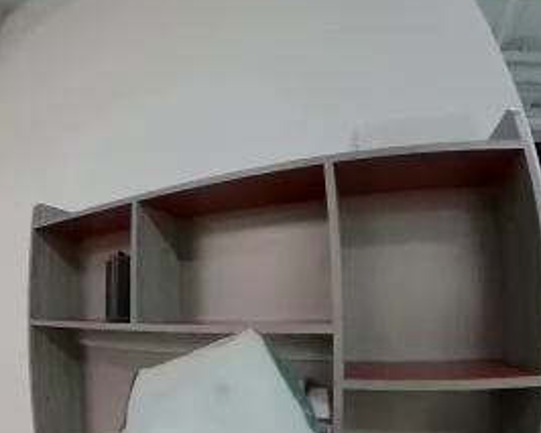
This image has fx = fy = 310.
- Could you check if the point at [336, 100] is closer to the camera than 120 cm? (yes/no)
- Yes
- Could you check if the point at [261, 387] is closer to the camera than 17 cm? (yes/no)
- Yes
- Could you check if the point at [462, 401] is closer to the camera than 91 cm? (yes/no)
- Yes
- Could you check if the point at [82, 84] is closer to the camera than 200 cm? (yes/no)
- Yes
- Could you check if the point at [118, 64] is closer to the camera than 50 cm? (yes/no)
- No
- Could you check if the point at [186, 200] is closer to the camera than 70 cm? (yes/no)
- Yes
